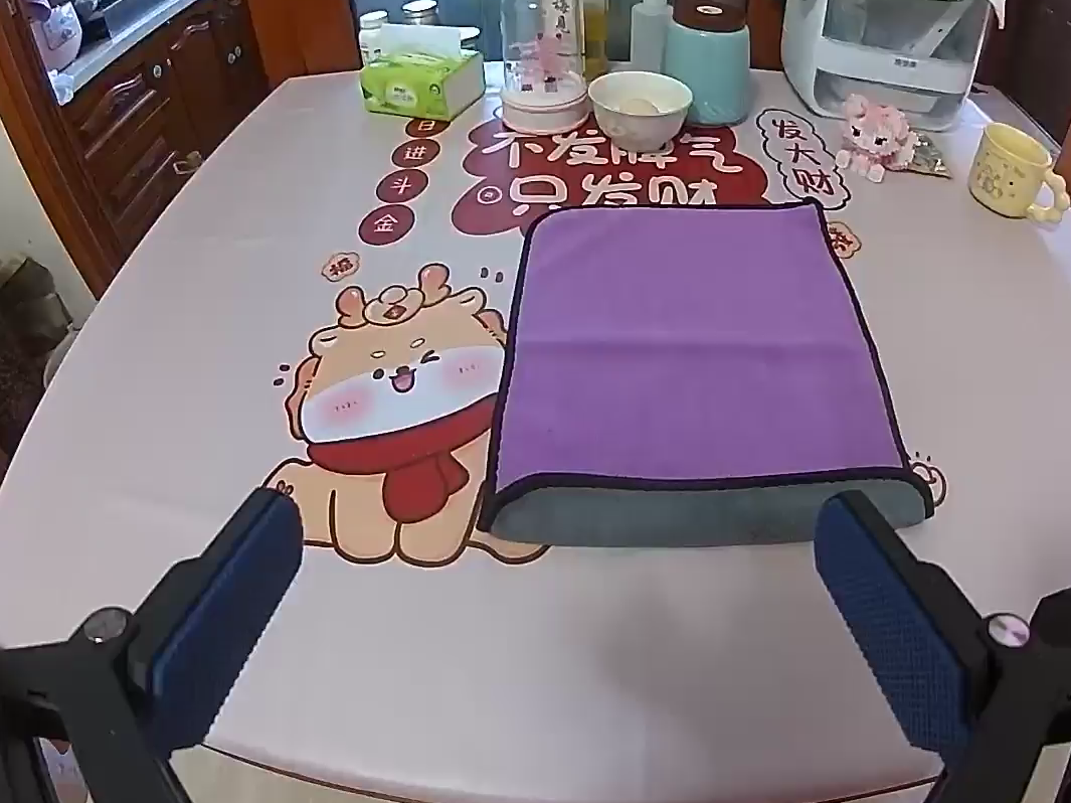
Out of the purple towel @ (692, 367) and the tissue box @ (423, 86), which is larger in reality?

purple towel

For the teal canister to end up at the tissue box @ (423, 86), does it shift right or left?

left

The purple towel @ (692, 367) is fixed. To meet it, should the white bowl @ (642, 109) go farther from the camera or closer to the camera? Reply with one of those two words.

closer

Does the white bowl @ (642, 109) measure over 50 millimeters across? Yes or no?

Yes.

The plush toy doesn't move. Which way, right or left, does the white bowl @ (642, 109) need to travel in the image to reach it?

right

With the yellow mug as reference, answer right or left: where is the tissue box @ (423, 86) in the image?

left

